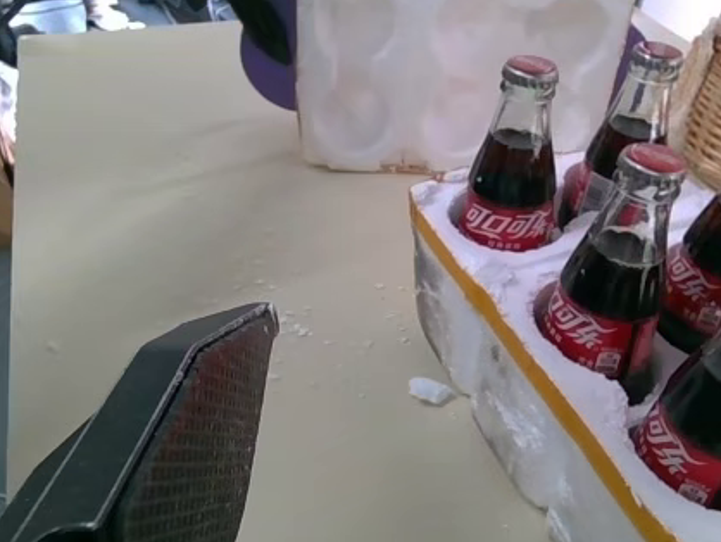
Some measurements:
Query: Depth check: is pixel [504, 204] in front of pixel [390, 35] from the camera's point of view? Yes or no?
Result: yes
Query: What's the camera depth reading for pixel [697, 447]? A rough figure will do.
Result: Seen from the camera, pixel [697, 447] lies at a depth of 23 centimeters.
Query: So how far is pixel [25, 211] from pixel [697, 447]? A rough figure will do.
Result: The direct distance between pixel [25, 211] and pixel [697, 447] works out to 50 centimeters.
Query: How far is it from pixel [504, 204] over to pixel [463, 245]? A rough figure will do.
Result: Between pixel [504, 204] and pixel [463, 245], the distance is 3 centimeters.
Query: For this image, determine the depth of pixel [449, 473]. A rough figure will do.
Result: The distance from the camera to pixel [449, 473] is 36 centimeters.
Query: Depth reading at pixel [25, 211]? A rough figure will do.
Result: The depth at pixel [25, 211] is 54 centimeters.
Query: From the camera, how far is pixel [623, 201]? A rough figure will do.
Result: Pixel [623, 201] is at a depth of 26 centimeters.
Query: How far away from the viewer does pixel [463, 245] sit? A rough figure will do.
Result: Pixel [463, 245] has a depth from the camera of 35 centimeters.
